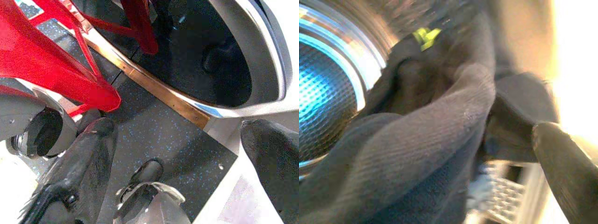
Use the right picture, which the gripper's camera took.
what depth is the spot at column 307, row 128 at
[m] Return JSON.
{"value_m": 0.492}
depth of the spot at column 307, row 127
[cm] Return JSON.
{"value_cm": 49.3}
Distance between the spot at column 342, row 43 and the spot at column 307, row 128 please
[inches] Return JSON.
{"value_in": 9.6}
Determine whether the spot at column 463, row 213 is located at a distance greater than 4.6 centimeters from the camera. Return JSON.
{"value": true}
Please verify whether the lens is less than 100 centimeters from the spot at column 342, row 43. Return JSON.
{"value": true}
